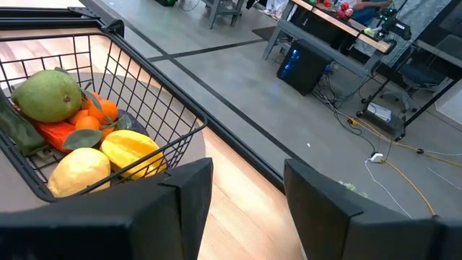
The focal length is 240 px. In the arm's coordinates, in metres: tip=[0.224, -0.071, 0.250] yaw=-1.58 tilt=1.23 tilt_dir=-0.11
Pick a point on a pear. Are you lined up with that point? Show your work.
Pear: pixel (46, 95)
Where the gripper would land, going straight down: below the picture
Gap right in the picture ~ -0.235 m
Gap up in the picture ~ 0.208 m
Picture right, in the arm's axes = (cos(yaw), sin(yaw)) = (cos(-1.58), sin(-1.58)) = (-0.009, -1.000)
Picture up, in the arm's axes = (-sin(yaw), cos(yaw)) = (1.000, -0.009)
Move = gap right * picture right + gap up * picture up = -0.235 * (-0.009, -1.000) + 0.208 * (1.000, -0.009) = (0.210, 0.233) m
Target = tip + move = (0.224, -0.071) + (0.210, 0.233) = (0.434, 0.162) m
Length of the move = sqrt(0.210**2 + 0.233**2) = 0.314 m
Lined up (within 0.02 m)? 0.314 >= 0.02, so no
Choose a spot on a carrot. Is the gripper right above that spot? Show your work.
Carrot: pixel (61, 135)
Where the gripper would land, going straight down: below the picture
Gap right in the picture ~ -0.205 m
Gap up in the picture ~ 0.176 m
Picture right, in the arm's axes = (cos(yaw), sin(yaw)) = (cos(-1.58), sin(-1.58)) = (-0.009, -1.000)
Picture up, in the arm's axes = (-sin(yaw), cos(yaw)) = (1.000, -0.009)
Move = gap right * picture right + gap up * picture up = -0.205 * (-0.009, -1.000) + 0.176 * (1.000, -0.009) = (0.178, 0.203) m
Target = tip + move = (0.224, -0.071) + (0.178, 0.203) = (0.402, 0.132) m
Length of the move = sqrt(0.178**2 + 0.203**2) = 0.270 m
Lined up (within 0.02 m)? 0.270 >= 0.02, so no
